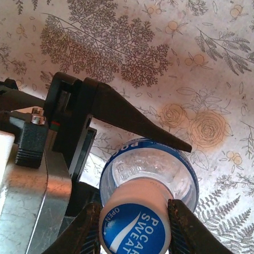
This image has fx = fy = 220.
gripper to the blue-topped cap at (x=135, y=235) move?? left right up down fwd back
[mm]
Answer: Right: 1 mm; down: 2 mm; back: 11 mm
